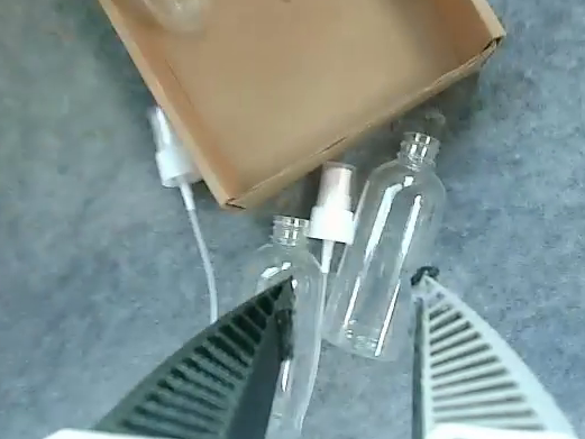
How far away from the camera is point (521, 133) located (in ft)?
0.860

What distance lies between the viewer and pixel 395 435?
269 mm

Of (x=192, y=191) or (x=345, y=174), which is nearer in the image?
(x=345, y=174)

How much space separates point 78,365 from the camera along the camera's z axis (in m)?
0.297

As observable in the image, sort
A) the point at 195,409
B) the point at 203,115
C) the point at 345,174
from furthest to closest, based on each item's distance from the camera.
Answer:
the point at 203,115
the point at 345,174
the point at 195,409

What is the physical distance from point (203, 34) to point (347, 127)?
9.7cm

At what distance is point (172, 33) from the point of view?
28.9 centimetres

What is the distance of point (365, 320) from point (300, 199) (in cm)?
7.5

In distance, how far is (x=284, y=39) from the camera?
0.280 metres

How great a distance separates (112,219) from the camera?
0.296 metres

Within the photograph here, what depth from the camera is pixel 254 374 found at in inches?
4.07

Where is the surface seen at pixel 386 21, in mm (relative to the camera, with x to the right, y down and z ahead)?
(51, -106, 272)

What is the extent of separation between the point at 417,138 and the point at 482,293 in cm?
8.9

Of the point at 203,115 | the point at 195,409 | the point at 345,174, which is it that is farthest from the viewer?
the point at 203,115

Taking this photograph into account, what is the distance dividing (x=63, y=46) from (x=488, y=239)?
0.867 ft

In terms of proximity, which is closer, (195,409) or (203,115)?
(195,409)

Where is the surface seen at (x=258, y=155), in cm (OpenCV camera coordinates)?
(-1.9, -3.6, 28.2)

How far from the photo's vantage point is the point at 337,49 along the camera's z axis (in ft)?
0.905

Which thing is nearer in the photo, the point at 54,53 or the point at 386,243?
the point at 386,243

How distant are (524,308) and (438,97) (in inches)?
4.71

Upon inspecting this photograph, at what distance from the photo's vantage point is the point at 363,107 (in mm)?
273

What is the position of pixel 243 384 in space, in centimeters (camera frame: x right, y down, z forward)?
(-0.9, 3.1, 9.7)

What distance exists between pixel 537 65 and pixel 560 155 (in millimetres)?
48
